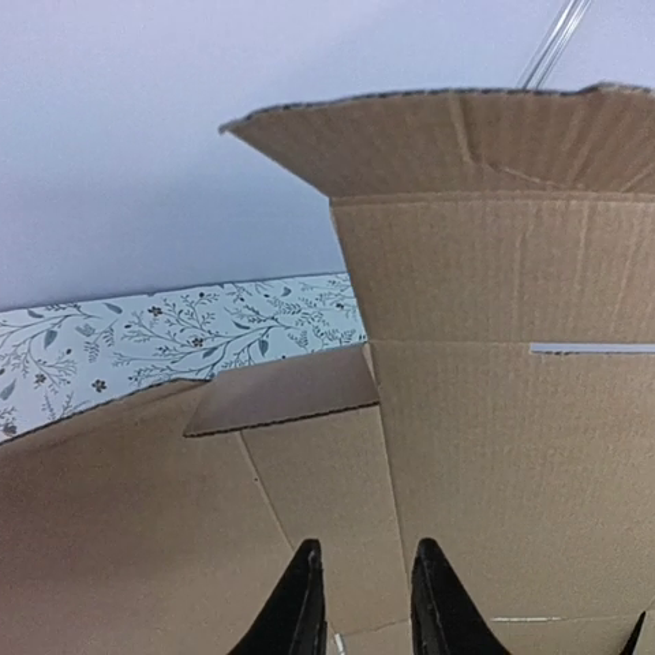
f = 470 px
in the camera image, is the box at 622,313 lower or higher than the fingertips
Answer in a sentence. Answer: The box at 622,313 is higher in the camera image.
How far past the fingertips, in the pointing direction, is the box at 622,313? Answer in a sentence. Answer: The box at 622,313 is 5.8 centimetres ahead.
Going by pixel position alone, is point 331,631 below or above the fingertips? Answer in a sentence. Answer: Point 331,631 appears below the fingertips in the photo.
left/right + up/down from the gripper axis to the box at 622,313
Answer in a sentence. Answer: Move 7.9 centimetres right and 3.4 centimetres up.
